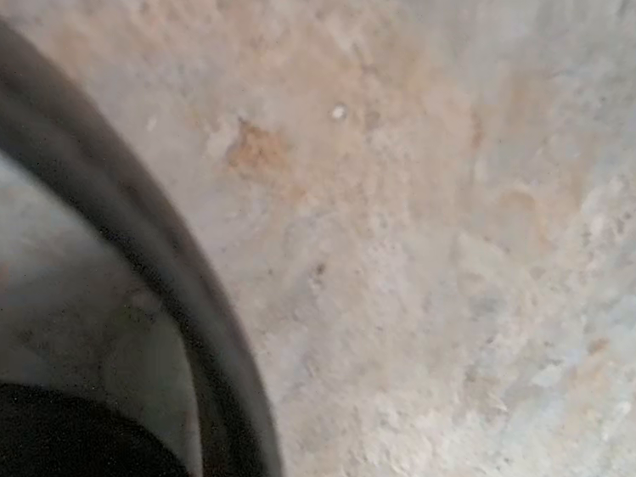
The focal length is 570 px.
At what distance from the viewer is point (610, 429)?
6.23 inches

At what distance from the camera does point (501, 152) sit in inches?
3.99

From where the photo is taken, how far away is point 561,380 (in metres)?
0.139

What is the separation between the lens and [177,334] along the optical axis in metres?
0.081

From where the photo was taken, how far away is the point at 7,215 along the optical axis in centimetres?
6.2

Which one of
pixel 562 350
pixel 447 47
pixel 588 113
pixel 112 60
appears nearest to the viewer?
pixel 112 60

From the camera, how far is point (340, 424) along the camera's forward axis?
110 millimetres

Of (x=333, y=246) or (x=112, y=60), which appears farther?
(x=333, y=246)

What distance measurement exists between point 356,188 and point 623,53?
52 mm

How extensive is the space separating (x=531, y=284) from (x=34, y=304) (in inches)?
3.59

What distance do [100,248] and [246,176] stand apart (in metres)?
0.022

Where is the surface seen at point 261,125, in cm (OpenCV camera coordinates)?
(-0.8, -1.4, 7.7)

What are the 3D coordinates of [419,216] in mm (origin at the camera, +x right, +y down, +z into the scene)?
(15, -4, 98)

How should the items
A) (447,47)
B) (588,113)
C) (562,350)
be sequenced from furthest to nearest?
(562,350), (588,113), (447,47)

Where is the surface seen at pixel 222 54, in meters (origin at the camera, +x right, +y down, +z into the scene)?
(-0.012, -0.022, 0.070)

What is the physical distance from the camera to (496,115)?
0.097 metres

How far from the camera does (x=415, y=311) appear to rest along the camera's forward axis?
10.7 cm

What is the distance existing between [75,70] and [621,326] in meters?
0.126

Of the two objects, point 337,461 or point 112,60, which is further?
point 337,461

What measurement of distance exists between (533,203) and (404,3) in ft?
0.150

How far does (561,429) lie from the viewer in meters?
0.148

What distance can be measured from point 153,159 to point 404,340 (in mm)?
58
